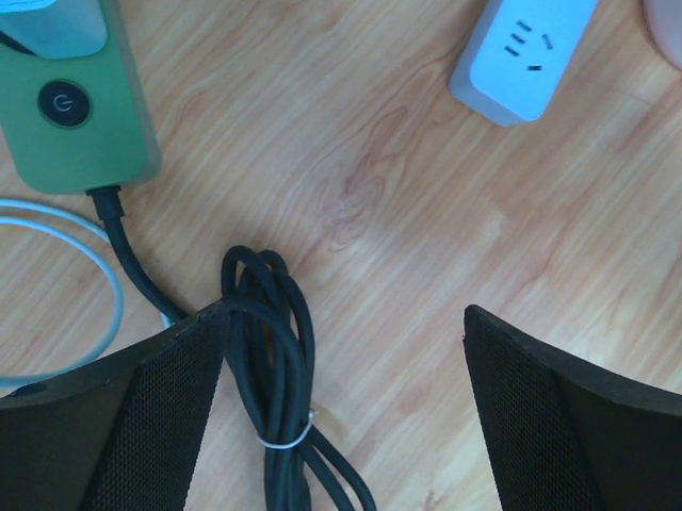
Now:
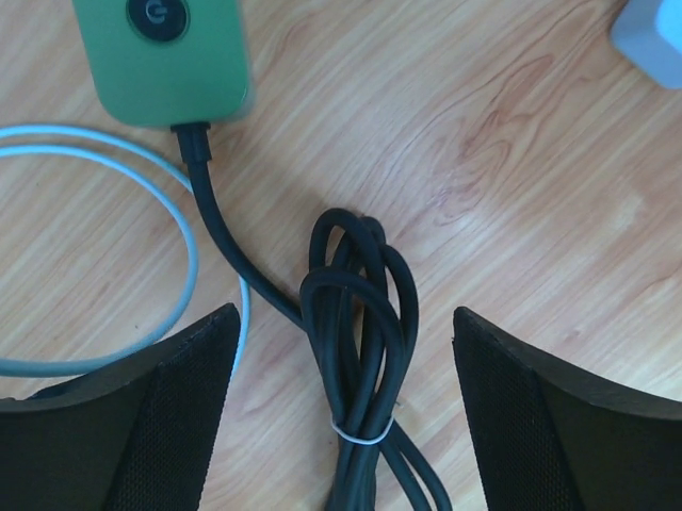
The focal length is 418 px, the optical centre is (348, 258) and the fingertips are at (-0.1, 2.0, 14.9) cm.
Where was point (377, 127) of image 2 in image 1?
[269, 175]
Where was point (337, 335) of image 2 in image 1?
[249, 353]
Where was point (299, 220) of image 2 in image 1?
[212, 258]
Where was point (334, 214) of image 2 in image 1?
[236, 251]
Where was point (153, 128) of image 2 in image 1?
[72, 194]
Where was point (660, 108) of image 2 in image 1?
[501, 140]
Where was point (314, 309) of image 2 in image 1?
[226, 332]
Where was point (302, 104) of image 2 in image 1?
[202, 163]
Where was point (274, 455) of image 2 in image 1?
[212, 478]
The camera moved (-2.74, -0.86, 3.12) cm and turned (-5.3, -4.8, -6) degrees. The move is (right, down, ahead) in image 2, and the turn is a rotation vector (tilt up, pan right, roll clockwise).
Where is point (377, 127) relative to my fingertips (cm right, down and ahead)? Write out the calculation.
In image 1: (269, 175)
Lens distortion: small
With the camera's turn undone = (269, 175) rotated by (5.3, 4.8, 6) degrees = (315, 129)
Disparity in x = 315 - 377 = -62 px
Pixels from centre = 315 - 348 = -33 px
Depth = (focal length * move right - pixels from centre * move ahead) / disparity = (418 * (-2.74) - (-33) * 3.12) / (-62) = (-1145.32 - (-102.96)) / (-62) = -1042.36 / (-62) = 16.8 cm
Right of the camera = (x - centre x) * depth / focal length = (377 - 348) * 16.8 / 418 = 1.2 cm
Down from the camera = (y - centre y) * depth / focal length = (127 - 258) * 16.8 / 418 = -5.3 cm
Offset = (right, down, depth) - fingertips = (1.2, -5.3, 16.8) - (-0.1, 2.0, 14.9) = (1.3, -7.3, 1.9) cm
Between the fingers? no
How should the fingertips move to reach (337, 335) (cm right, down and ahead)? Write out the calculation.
In image 1: (249, 353)
Lens distortion: small
With the camera's turn undone = (249, 353) rotated by (5.3, 4.8, 6) degrees = (279, 303)
Disparity in x = 279 - 337 = -58 px
Pixels from centre = 279 - 348 = -69 px
Depth = (focal length * move right - pixels from centre * move ahead) / disparity = (418 * (-2.74) - (-69) * 3.12) / (-58) = (-1145.32 - (-215.28)) / (-58) = -930.04 / (-58) = 16.0 cm
Right of the camera = (x - centre x) * depth / focal length = (337 - 348) * 16.0 / 418 = -0.4 cm
Down from the camera = (y - centre y) * depth / focal length = (335 - 258) * 16.0 / 418 = 2.9 cm
Offset = (right, down, depth) - fingertips = (-0.4, 2.9, 16.0) - (-0.1, 2.0, 14.9) = (-0.3, 0.9, 1.1) cm
Between the fingers? maybe
